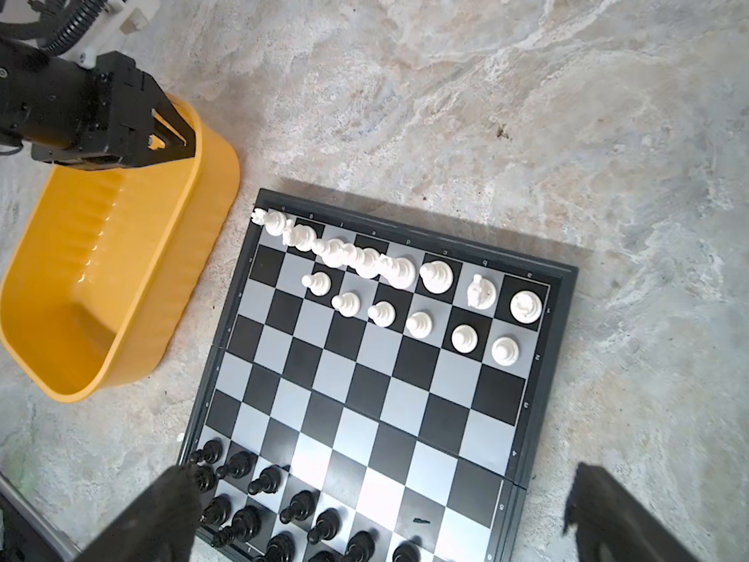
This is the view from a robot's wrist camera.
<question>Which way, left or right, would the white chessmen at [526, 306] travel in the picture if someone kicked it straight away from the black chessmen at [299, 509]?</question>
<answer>right</answer>
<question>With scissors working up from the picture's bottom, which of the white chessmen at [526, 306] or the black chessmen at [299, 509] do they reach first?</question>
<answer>the black chessmen</answer>
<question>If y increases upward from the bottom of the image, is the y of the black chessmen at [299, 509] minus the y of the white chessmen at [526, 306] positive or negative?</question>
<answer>negative</answer>
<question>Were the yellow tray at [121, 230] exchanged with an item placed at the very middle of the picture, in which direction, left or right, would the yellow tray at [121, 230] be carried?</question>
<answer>right</answer>
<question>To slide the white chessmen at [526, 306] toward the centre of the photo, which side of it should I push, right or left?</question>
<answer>right</answer>
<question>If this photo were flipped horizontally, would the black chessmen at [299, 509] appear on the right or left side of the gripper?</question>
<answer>right</answer>
